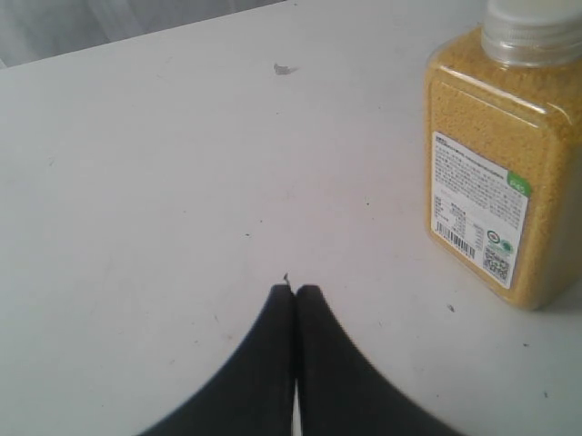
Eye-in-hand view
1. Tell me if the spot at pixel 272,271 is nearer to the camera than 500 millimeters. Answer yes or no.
Yes.
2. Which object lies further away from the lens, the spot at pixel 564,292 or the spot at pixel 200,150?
The spot at pixel 200,150.
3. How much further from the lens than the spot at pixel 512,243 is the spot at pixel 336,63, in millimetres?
279 millimeters.
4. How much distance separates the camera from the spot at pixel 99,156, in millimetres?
456 millimeters.
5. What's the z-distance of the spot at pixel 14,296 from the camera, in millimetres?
335 millimeters.
